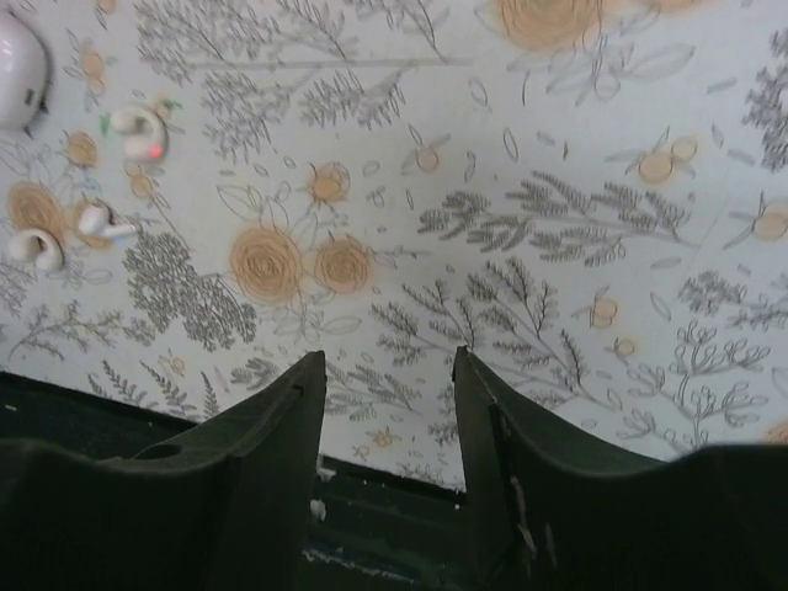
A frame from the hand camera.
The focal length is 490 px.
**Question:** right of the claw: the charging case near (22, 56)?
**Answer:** no

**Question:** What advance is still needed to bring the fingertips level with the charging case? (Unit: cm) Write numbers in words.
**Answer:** fifteen centimetres

